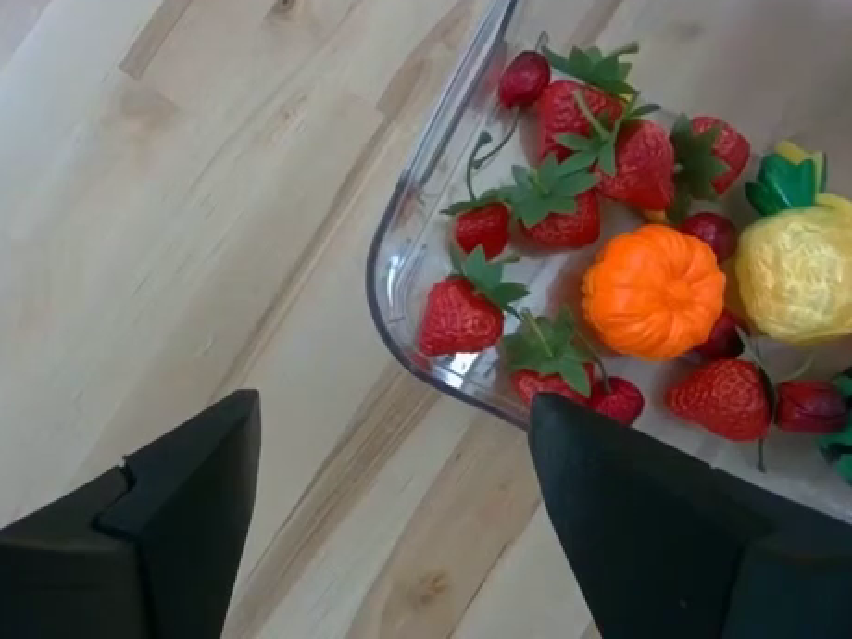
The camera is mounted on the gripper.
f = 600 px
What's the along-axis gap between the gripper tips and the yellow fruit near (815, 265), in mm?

Approx. 110 millimeters.

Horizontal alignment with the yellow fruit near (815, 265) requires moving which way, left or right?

Right.

